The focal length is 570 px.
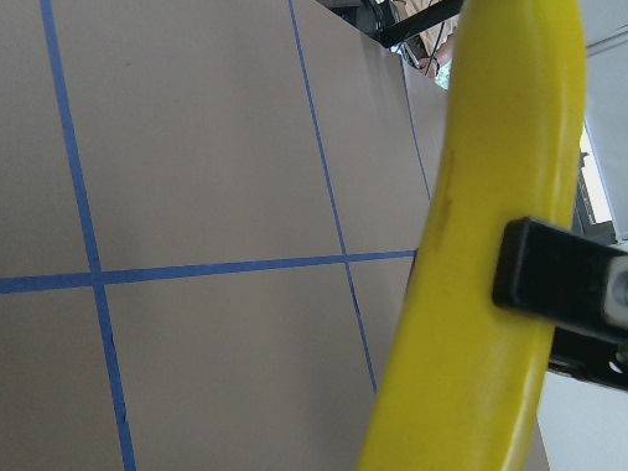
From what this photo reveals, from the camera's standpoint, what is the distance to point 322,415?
62.4 centimetres

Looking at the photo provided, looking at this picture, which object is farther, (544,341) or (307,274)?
(307,274)

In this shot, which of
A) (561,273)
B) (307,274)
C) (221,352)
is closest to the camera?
(561,273)

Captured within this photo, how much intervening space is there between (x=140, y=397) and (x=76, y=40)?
0.28 meters

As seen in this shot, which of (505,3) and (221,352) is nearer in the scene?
(505,3)

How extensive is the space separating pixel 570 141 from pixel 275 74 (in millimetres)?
616

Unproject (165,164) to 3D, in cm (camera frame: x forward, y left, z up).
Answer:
(51.2, 13.2, 6.3)

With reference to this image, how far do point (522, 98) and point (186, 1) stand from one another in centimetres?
53.9

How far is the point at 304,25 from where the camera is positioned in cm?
82.8

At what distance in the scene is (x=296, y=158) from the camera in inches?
28.10

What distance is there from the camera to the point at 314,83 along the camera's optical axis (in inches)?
31.84

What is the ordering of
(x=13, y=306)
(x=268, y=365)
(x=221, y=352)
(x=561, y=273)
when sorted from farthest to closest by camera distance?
(x=268, y=365)
(x=221, y=352)
(x=13, y=306)
(x=561, y=273)

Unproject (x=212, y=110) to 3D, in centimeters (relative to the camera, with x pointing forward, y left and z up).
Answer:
(59.1, 10.4, 12.8)

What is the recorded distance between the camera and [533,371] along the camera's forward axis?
0.14 m

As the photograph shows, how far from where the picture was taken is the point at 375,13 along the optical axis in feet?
4.22

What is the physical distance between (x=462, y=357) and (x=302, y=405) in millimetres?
487

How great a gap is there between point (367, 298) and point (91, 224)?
438 millimetres

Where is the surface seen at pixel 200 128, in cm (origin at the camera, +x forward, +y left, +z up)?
(56.7, 11.2, 10.5)

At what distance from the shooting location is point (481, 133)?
0.465ft

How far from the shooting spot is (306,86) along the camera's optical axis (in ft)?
2.58

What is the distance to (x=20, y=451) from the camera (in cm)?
34.2

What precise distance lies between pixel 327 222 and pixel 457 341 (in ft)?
1.99

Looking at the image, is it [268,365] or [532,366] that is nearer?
[532,366]
